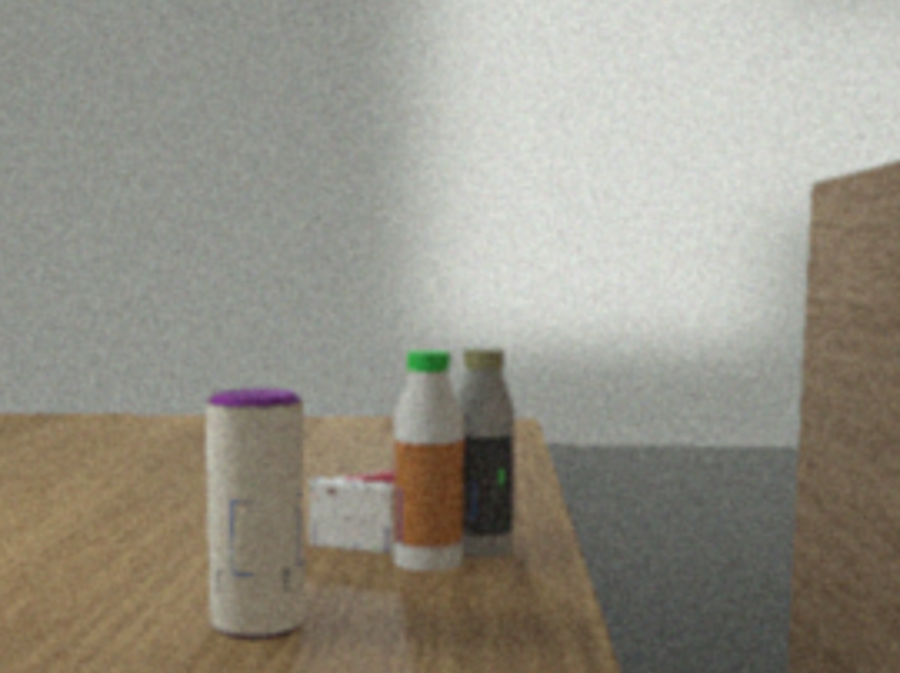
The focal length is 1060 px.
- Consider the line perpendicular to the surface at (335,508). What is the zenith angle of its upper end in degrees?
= 90
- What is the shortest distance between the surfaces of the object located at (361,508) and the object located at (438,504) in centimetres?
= 0.9
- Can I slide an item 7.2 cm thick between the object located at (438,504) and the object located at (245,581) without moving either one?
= Yes.
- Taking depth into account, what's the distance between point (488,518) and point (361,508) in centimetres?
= 9.1
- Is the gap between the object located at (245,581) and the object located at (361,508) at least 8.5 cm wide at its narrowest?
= Yes.
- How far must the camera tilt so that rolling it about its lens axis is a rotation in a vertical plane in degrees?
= 4
